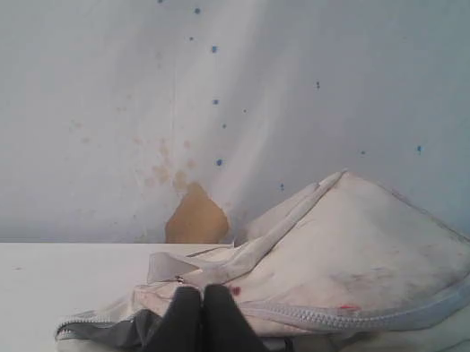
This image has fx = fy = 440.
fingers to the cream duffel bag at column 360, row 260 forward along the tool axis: 22.8 centimeters
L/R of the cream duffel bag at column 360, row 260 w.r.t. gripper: Right
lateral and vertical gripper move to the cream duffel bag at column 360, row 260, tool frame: Right by 13.5 centimeters and down by 11.0 centimeters
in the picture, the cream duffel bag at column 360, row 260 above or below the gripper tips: Above
